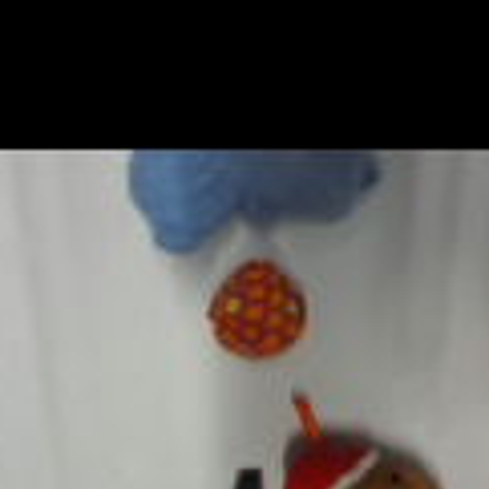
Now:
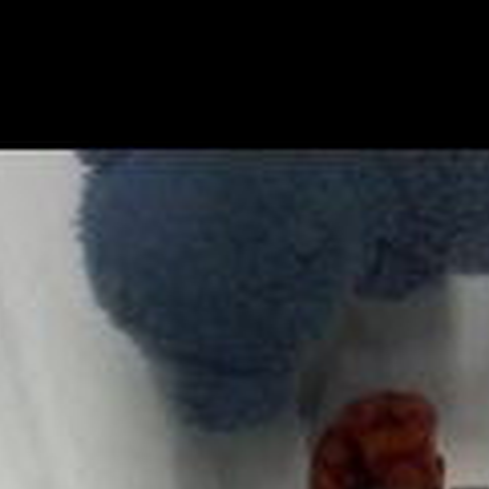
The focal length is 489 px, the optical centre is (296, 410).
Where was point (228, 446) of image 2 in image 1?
[182, 291]
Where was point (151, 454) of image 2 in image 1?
[143, 290]
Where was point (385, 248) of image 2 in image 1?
[246, 193]
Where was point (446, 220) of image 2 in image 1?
[269, 184]
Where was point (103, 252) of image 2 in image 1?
[136, 177]
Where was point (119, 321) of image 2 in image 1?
[138, 203]
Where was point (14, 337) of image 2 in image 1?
[84, 220]
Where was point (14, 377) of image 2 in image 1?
[81, 240]
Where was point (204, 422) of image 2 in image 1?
[164, 245]
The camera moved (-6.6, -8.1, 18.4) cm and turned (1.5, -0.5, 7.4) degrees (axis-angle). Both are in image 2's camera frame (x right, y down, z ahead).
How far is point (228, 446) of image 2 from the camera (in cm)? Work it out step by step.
In image 1: (182, 291)
Lens distortion: small
With the camera's turn undone = (182, 291) rotated by (-1.5, 0.5, -7.4) degrees = (174, 320)
Shift in y = 320 - 446 = -126 px
Pixels from centre = 320 - 410 = -90 px
Depth = (focal length * move down - pixels from centre * move ahead) / shift = (489 * (-8.1) - (-90) * 18.4) / (-126) = (-3960.9 - (-1656)) / (-126) = -2304.9 / (-126) = 18.3 cm
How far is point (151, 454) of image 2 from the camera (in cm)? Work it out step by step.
In image 1: (143, 290)
Lens distortion: small
With the camera's turn undone = (143, 290) rotated by (-1.5, 0.5, -7.4) degrees = (135, 324)
Shift in y = 324 - 454 = -130 px
Pixels from centre = 324 - 410 = -86 px
Depth = (focal length * move down - pixels from centre * move ahead) / shift = (489 * (-8.1) - (-86) * 18.4) / (-130) = (-3960.9 - (-1582.4)) / (-130) = -2378.5 / (-130) = 18.3 cm
